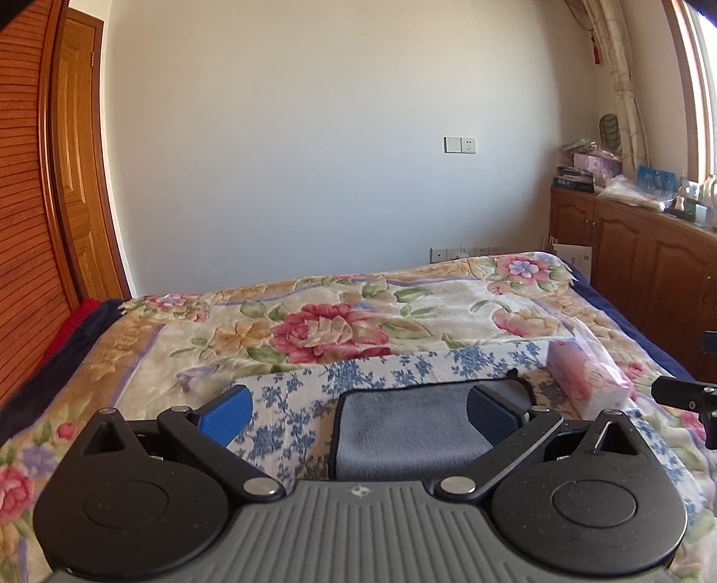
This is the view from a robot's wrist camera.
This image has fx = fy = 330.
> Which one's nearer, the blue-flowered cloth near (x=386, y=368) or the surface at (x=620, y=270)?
The blue-flowered cloth near (x=386, y=368) and the surface at (x=620, y=270) differ in depth, and the closer of them is the blue-flowered cloth near (x=386, y=368).
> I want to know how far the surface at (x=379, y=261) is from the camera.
The distance between the lens and the surface at (x=379, y=261) is 179.4 centimetres.
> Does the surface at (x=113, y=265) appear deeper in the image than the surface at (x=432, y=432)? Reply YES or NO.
YES
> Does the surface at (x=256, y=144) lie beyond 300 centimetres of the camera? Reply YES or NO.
NO
